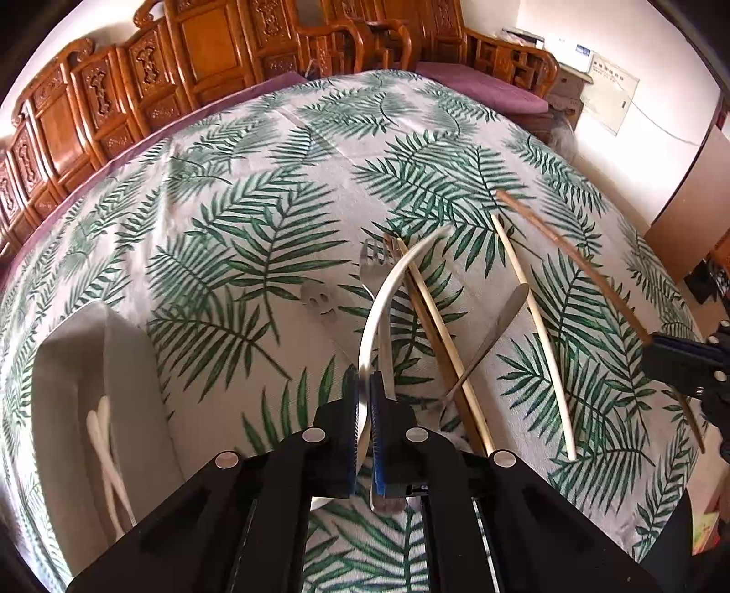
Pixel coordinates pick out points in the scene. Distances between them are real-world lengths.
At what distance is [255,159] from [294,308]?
20.3 cm

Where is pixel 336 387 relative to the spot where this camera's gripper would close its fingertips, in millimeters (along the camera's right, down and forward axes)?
(-16, 8, 21)

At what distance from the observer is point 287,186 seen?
234 mm

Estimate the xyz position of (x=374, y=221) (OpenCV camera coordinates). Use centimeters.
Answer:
(0.8, -6.9, 20.9)

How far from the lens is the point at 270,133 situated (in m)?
0.293

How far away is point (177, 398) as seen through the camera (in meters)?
0.145

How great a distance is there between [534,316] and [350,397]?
0.139 metres

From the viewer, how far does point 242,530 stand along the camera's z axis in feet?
0.164

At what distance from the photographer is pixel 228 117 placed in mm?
346

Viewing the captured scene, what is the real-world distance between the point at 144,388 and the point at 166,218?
0.609 feet

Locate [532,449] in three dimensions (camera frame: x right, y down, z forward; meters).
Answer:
(0.098, 0.081, 0.128)

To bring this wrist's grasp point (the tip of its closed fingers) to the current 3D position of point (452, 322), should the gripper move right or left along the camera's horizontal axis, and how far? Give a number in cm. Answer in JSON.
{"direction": "right", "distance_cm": 5.5}

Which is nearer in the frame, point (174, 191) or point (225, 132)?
point (174, 191)

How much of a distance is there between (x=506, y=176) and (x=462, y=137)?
85mm

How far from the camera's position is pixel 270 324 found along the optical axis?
0.556 ft

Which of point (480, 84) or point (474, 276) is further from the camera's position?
point (480, 84)

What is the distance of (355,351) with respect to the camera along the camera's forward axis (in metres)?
0.161

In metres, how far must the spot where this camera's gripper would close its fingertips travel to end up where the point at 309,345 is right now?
0.047

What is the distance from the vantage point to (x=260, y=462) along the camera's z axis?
0.071m

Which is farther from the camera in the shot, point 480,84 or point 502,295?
point 480,84

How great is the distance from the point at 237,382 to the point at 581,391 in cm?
22.2

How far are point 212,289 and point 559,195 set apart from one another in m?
0.345

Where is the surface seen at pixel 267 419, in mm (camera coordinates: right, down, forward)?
(-54, 61, 142)

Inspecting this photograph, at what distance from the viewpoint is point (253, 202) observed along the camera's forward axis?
0.226m

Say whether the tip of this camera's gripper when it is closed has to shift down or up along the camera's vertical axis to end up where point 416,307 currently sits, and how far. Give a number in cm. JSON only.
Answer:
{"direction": "up", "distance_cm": 3.7}

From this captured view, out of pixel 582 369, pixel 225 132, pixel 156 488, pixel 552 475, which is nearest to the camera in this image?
pixel 156 488

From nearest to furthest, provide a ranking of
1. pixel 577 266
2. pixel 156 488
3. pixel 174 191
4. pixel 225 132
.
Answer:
pixel 156 488 → pixel 577 266 → pixel 174 191 → pixel 225 132
